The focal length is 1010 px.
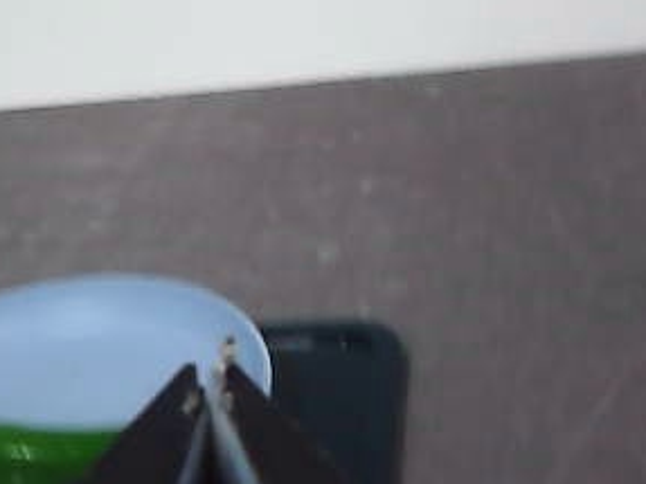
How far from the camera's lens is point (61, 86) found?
815 millimetres

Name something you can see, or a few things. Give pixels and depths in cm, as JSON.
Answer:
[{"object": "blue plate", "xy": [34, 354], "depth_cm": 48.4}]

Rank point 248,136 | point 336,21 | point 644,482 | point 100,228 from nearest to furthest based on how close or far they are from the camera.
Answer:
1. point 644,482
2. point 100,228
3. point 248,136
4. point 336,21

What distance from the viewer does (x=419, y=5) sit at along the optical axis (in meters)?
0.76

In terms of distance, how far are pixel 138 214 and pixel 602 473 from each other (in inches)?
13.19

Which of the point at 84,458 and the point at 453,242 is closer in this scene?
the point at 84,458

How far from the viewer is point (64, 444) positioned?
388 millimetres

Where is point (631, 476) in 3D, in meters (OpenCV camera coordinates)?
(0.111, 0.085, 0.390)

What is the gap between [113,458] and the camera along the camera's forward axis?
101mm

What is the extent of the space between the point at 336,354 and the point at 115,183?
0.866 ft

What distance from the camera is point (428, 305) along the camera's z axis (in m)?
0.50

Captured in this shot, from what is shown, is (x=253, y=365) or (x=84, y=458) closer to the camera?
(x=84, y=458)

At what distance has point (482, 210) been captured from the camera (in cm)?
57.9

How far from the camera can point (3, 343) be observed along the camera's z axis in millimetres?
486

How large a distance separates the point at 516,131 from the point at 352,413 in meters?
0.30

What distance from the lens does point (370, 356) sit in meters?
0.47

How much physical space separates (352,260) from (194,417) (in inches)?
17.24

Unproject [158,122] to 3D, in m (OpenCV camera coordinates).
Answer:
(-0.124, -0.091, 0.760)
